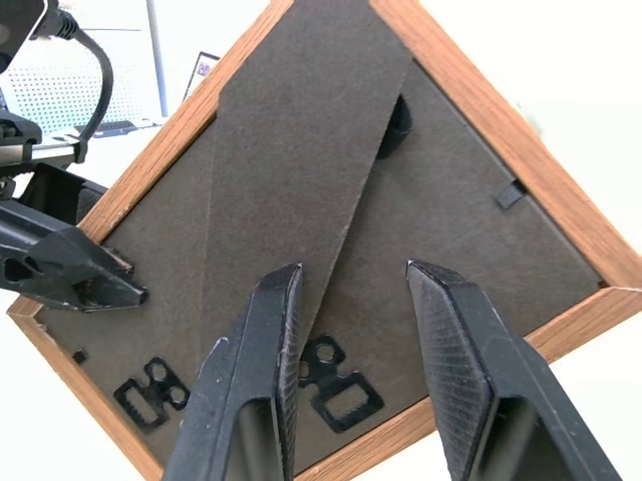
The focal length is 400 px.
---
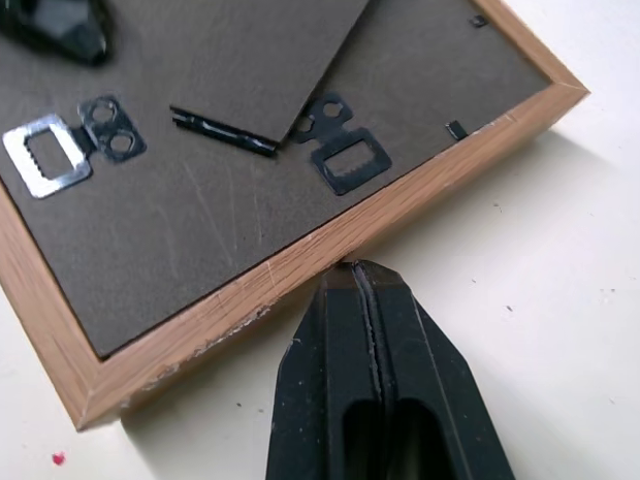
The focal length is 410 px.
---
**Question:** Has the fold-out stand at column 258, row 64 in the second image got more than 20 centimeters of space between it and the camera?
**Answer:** No

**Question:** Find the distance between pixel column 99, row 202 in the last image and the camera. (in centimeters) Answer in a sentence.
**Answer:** Pixel column 99, row 202 in the last image sits about 9.9 centimeters away.

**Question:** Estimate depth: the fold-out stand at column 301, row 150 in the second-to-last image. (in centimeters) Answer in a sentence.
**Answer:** The fold-out stand at column 301, row 150 in the second-to-last image sits about 10.7 centimeters away.

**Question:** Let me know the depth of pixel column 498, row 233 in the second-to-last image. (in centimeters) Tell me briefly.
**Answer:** Roughly 10.1 centimeters.

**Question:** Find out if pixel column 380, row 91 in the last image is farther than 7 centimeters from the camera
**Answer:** Yes

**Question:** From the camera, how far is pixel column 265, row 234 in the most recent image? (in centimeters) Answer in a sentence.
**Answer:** Pixel column 265, row 234 in the most recent image sits about 9.9 centimeters away.

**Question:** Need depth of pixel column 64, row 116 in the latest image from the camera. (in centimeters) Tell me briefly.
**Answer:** 10.9 centimeters or so.

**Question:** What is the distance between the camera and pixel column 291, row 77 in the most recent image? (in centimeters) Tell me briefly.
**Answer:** Depth: 11.9 centimeters.

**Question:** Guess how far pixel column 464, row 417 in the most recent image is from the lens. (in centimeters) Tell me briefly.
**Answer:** Close to 5.8 centimeters.

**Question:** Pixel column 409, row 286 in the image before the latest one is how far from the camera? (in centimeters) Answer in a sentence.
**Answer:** It's roughly 10.0 centimeters from the lens.

